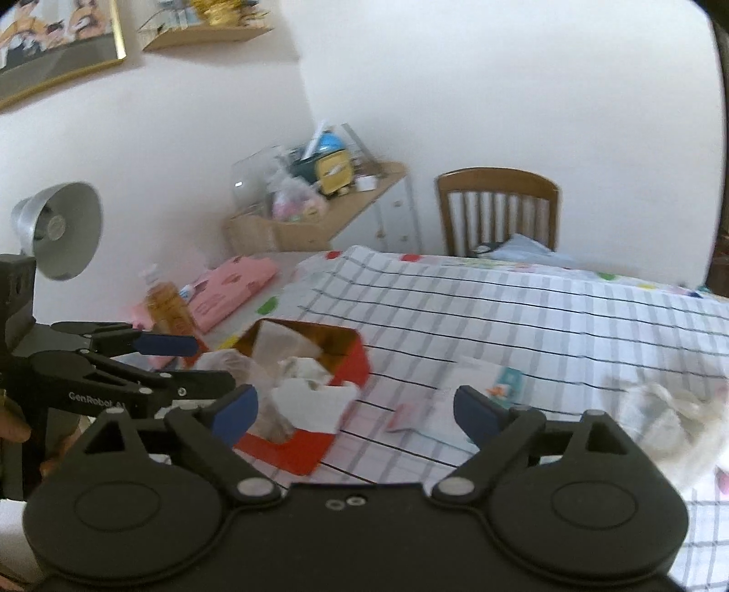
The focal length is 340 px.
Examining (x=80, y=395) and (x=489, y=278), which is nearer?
(x=80, y=395)

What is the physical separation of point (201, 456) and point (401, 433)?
322 mm

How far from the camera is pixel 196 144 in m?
0.802

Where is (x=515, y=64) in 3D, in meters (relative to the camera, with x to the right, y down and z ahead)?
(0.512, -0.797, 0.791)

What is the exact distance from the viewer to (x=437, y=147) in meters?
1.110

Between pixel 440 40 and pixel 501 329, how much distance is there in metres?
1.016

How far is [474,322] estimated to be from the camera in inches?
18.72

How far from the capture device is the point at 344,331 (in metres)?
0.438

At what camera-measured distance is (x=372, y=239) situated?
1007mm

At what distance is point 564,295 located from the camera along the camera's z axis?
46.7cm

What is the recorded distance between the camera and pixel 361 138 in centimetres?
121.0

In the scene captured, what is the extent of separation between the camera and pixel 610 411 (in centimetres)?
29.1

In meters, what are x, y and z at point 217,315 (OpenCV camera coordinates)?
(-0.282, 0.009, 0.645)

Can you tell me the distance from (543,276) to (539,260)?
19.03 inches

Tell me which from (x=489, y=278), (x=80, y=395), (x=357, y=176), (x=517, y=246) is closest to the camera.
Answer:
(x=80, y=395)

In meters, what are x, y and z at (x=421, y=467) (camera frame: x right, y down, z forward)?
(0.065, 0.160, 0.315)

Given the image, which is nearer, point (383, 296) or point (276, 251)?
point (383, 296)

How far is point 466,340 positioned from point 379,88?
1046 millimetres

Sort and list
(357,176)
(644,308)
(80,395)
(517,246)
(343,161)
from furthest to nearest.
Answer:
(357,176) → (343,161) → (517,246) → (644,308) → (80,395)

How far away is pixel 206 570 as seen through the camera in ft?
0.112

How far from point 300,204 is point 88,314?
2.065ft

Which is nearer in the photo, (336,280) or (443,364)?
(443,364)

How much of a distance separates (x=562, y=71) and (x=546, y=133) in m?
0.237
